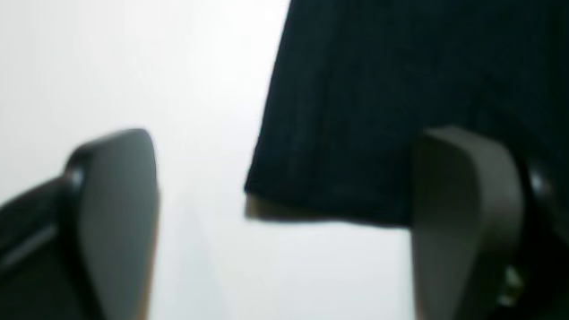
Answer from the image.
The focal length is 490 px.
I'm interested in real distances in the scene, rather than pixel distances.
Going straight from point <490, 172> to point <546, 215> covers 1.1 cm.
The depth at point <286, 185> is 12.8 cm.
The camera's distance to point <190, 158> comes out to 13.5 cm.
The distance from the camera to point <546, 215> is 7.6 cm.
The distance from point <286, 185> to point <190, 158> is 2.8 cm.
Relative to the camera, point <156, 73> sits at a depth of 14.5 cm.
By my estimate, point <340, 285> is 11.9 cm from the camera.
